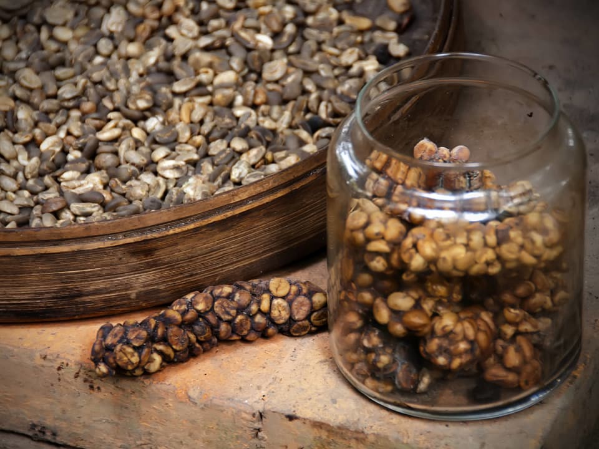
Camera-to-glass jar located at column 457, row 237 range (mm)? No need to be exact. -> It's 488 mm away.
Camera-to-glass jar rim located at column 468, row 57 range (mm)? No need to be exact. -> It's 548 mm away.
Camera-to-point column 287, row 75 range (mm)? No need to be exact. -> It's 693 mm away.
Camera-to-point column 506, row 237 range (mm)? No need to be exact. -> It's 489 mm away.
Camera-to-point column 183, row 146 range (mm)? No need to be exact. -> It's 654 mm away.
